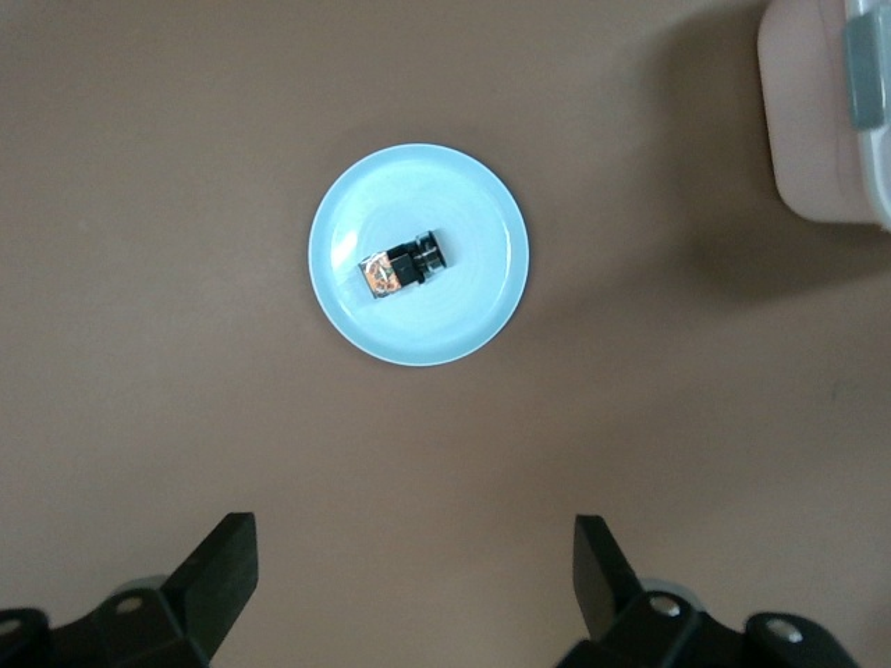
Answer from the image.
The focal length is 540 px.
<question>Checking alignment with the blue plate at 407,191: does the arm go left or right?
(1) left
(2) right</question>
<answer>1</answer>
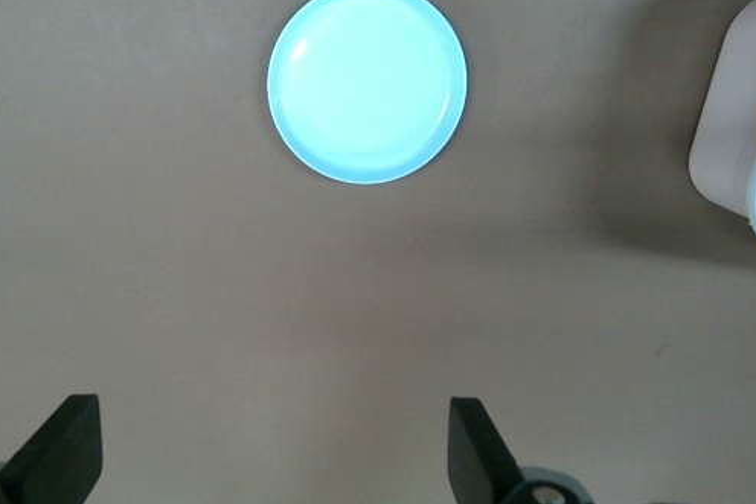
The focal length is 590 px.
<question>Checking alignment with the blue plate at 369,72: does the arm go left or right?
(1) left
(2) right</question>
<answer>2</answer>
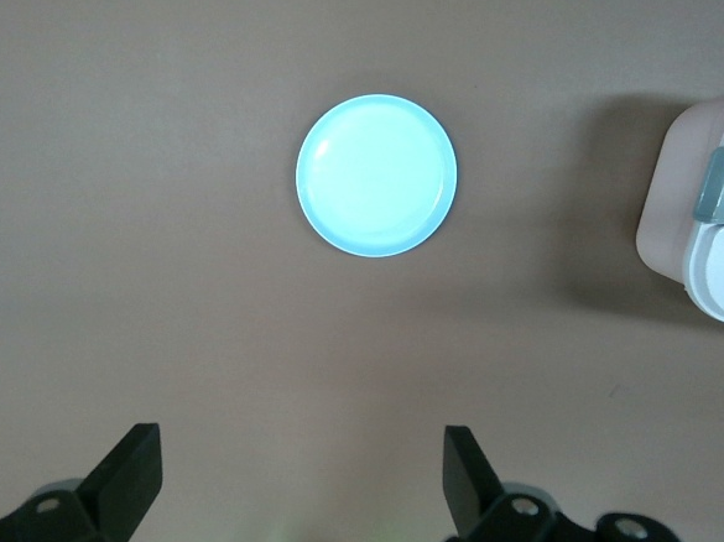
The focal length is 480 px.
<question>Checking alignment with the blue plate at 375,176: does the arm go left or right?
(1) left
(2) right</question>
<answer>2</answer>
